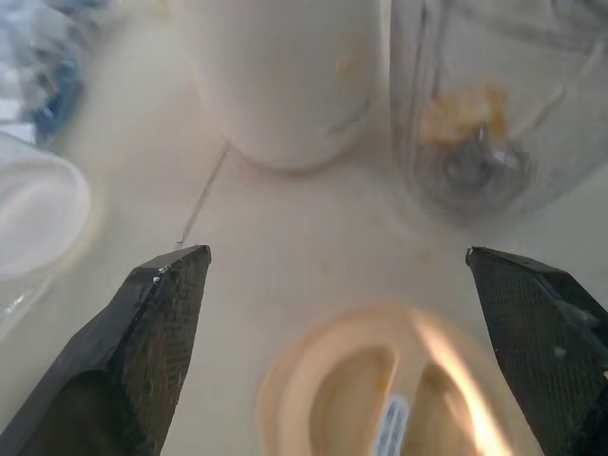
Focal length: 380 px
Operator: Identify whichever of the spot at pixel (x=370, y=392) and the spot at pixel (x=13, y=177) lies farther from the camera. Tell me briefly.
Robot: The spot at pixel (x=13, y=177) is farther.
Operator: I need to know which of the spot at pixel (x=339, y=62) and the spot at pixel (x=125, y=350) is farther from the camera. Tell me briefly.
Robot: My answer is the spot at pixel (x=339, y=62).
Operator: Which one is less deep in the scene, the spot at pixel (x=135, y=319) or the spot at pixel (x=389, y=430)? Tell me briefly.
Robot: That's the spot at pixel (x=135, y=319).
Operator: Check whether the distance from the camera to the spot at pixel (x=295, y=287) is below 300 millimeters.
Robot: Yes
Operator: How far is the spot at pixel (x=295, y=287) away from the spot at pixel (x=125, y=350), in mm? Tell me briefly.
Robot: 173 millimeters
